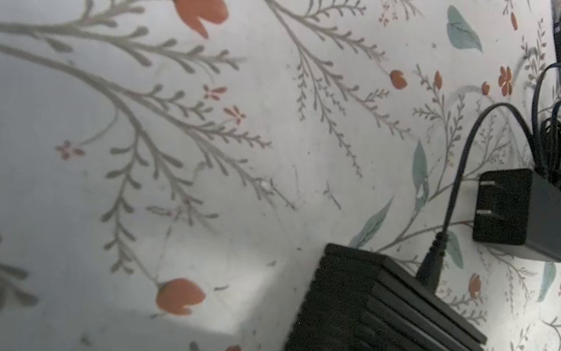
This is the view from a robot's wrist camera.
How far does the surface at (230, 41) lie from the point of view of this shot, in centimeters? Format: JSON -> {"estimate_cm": 10.4}
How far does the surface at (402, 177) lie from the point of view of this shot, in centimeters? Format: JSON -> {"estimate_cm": 13.7}
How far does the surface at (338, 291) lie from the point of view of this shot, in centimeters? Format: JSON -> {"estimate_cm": 9.9}
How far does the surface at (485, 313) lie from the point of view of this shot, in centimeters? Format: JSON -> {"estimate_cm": 16.4}
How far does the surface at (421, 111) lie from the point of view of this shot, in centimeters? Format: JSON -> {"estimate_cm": 14.5}
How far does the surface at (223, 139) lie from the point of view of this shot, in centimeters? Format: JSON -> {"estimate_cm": 10.1}
